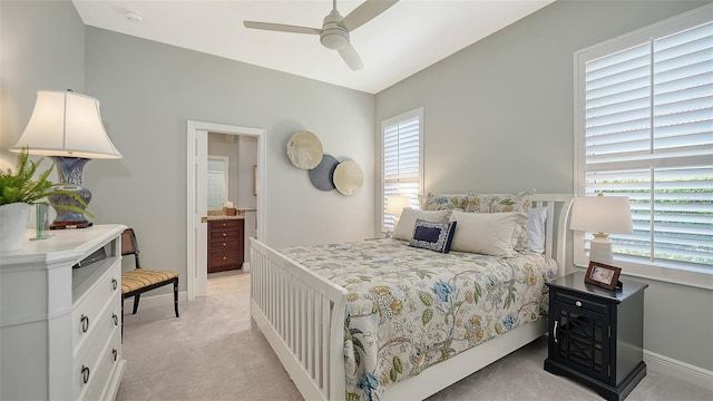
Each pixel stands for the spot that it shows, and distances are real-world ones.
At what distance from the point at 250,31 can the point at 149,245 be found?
257cm

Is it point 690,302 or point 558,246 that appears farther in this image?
point 558,246

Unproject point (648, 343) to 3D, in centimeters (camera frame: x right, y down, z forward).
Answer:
(209, 102, 210)

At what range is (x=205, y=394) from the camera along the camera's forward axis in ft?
6.00

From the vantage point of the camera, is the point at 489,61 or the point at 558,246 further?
the point at 489,61

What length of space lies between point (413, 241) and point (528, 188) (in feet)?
3.96

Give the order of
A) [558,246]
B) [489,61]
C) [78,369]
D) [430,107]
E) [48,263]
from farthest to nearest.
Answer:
[430,107] → [489,61] → [558,246] → [78,369] → [48,263]

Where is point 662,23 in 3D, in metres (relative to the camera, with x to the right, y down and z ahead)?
(2.10, -1.21, 2.02)

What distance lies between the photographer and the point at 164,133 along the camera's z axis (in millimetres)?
3338

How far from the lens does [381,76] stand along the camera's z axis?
4.19 metres

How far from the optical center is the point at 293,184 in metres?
4.17

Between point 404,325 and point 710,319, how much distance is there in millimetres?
2027

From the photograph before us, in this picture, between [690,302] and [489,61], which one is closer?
[690,302]

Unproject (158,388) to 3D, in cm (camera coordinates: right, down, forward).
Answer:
(-127, 120, 188)

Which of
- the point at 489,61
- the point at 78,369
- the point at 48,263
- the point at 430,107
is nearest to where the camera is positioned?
the point at 48,263

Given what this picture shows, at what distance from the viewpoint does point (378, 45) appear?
10.8 feet

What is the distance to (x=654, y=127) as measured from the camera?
2.05 m

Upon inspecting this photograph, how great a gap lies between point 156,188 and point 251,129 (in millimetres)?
1289

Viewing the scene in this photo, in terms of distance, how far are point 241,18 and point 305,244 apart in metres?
2.82

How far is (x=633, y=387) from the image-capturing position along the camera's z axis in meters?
1.87

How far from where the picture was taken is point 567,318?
201cm

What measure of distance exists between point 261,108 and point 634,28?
3.74 meters

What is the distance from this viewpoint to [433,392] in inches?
63.9
